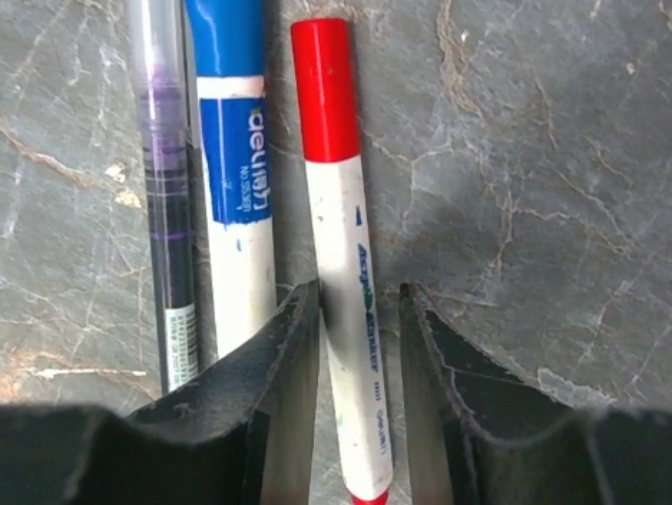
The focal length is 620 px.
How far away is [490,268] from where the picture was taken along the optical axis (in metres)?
0.15

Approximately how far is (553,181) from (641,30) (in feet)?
0.12

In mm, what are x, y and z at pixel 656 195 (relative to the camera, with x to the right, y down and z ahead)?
(72, -13, 134)

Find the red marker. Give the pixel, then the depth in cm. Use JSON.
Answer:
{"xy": [338, 210], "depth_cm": 14.0}

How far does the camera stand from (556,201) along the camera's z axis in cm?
13.9

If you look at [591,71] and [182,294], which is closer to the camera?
[591,71]

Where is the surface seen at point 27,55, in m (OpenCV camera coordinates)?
(-0.075, -0.048, 0.152)

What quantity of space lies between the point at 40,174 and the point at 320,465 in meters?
0.11

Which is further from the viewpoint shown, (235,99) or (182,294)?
(182,294)

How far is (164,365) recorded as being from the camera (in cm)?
16.1

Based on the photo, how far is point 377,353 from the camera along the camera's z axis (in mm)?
155

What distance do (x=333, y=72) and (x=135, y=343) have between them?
0.303 ft

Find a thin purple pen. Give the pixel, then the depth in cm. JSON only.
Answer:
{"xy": [166, 195], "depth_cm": 14.8}

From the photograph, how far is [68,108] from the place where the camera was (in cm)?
15.4

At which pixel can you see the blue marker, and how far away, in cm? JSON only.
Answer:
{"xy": [235, 167], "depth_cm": 13.7}

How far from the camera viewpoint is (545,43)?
0.424 feet

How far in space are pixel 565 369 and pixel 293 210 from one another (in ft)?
0.25

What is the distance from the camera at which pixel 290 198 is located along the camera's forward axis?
151mm

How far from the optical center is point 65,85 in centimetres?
15.2

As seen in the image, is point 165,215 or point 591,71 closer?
point 591,71
